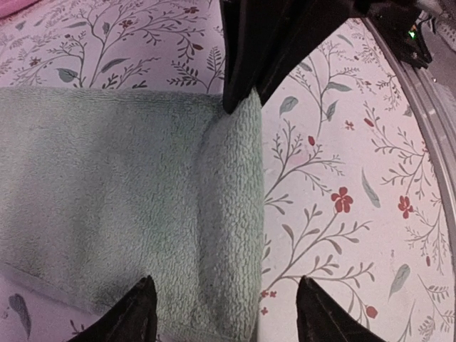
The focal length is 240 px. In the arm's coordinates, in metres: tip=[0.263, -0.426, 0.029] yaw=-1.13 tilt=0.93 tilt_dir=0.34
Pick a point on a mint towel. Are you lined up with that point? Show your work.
Mint towel: pixel (107, 184)
Going straight down, the gripper lands at: (226, 290)
Gap right in the image ≈ -0.065 m
Gap up in the image ≈ 0.052 m
Image right, in the arm's axes = (cos(yaw), sin(yaw)) = (cos(-1.13), sin(-1.13)) = (0.427, -0.904)
Image up, in the arm's axes = (-sin(yaw), cos(yaw)) = (0.904, 0.427)
Move = gap right × image right + gap up × image up = -0.065 × (0.427, -0.904) + 0.052 × (0.904, 0.427) = (0.019, 0.081) m
Goal = tip + move = (0.263, -0.426) + (0.019, 0.081) = (0.282, -0.345) m
Distance to move = √(0.019² + 0.081²) = 0.083 m
Lined up (within 0.02 m)? 0.083 ≥ 0.02, so no
